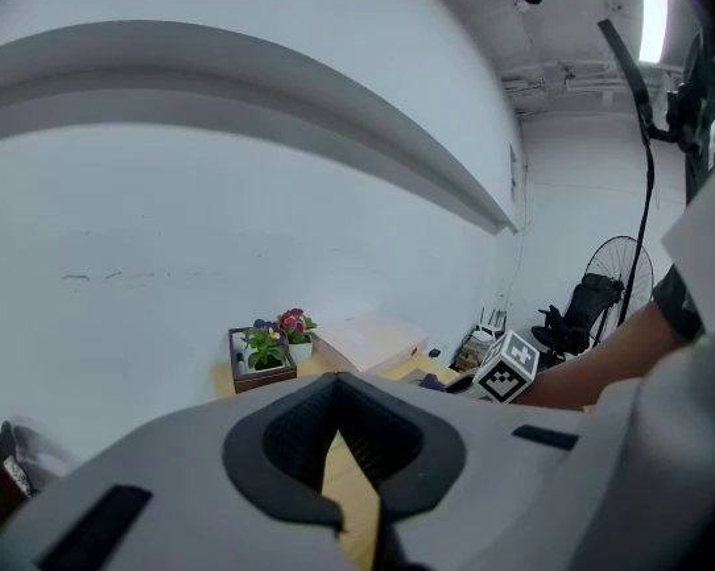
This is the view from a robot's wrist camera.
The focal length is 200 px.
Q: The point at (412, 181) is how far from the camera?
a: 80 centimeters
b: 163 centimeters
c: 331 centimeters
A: a
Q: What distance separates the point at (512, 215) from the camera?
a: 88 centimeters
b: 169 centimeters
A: b
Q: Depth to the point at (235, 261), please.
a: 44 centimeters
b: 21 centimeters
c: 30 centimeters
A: a
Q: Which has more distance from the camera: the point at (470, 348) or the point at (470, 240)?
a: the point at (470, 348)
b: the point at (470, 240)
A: a
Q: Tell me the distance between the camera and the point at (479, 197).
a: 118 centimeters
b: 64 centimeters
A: a
